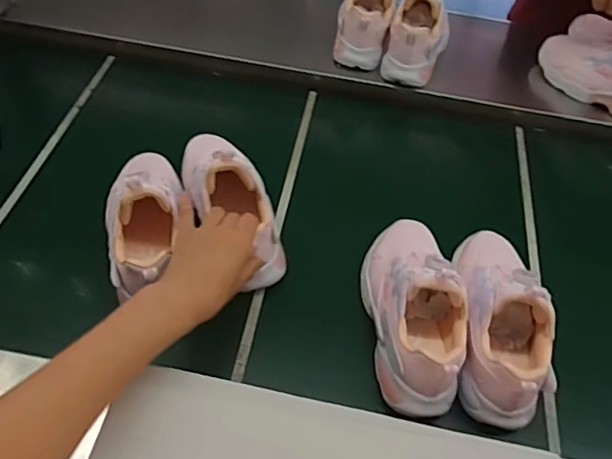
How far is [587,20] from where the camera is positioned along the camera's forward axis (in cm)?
83.6

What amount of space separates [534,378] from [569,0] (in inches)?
27.11

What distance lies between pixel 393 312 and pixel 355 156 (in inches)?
18.76

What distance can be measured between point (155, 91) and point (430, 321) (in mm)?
535

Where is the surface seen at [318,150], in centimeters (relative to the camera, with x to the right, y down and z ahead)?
(2.1, -13.8, 93.1)

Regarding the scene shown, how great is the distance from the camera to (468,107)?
82.0 centimetres

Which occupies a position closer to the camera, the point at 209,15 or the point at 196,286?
the point at 196,286

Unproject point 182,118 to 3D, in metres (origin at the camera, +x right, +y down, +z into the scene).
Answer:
(-0.194, -0.174, 0.842)

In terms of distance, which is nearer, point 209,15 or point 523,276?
point 523,276

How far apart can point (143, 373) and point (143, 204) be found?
20.1cm

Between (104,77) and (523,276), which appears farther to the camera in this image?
(104,77)

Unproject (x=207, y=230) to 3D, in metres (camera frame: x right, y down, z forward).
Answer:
(-0.094, 0.001, 0.513)

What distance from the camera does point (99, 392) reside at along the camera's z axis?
15.30 inches

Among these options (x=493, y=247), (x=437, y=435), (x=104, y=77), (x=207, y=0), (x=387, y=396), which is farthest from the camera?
(x=207, y=0)

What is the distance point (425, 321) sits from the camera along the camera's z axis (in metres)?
0.541

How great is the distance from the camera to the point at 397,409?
504 millimetres

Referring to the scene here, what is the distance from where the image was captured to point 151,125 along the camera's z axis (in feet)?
2.688

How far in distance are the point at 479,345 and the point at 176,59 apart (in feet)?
2.027

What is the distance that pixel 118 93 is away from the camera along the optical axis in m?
0.776

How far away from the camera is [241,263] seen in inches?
19.72

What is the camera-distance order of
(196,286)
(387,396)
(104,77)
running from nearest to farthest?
(196,286) → (387,396) → (104,77)

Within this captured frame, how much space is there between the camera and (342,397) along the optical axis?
0.530 metres

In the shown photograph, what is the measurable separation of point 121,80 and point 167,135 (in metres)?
0.104
